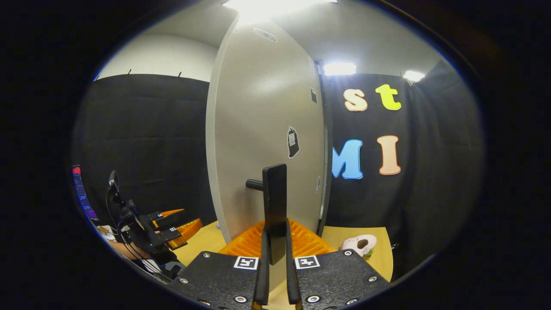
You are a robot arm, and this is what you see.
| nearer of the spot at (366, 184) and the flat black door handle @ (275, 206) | The flat black door handle @ (275, 206) |
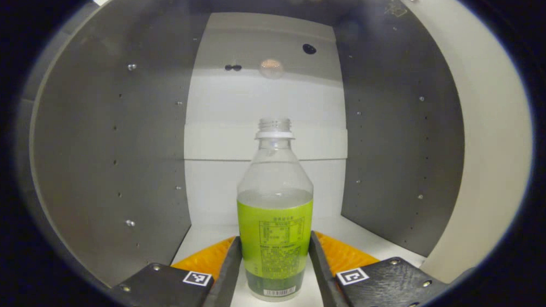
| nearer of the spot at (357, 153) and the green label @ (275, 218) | The green label @ (275, 218) |
